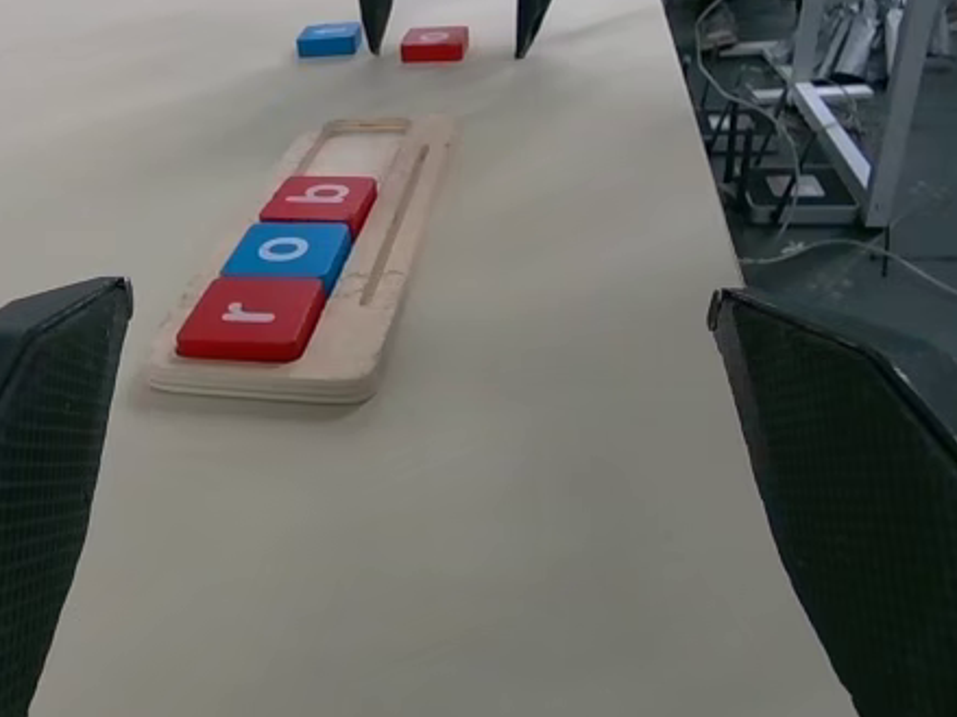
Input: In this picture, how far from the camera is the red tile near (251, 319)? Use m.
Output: 0.202 m
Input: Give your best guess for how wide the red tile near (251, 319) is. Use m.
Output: 0.030 m
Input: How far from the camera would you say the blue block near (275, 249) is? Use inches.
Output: 9.1 in
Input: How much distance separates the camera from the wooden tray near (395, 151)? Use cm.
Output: 29.5 cm
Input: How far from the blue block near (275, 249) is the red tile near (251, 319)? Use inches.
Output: 1.3 in
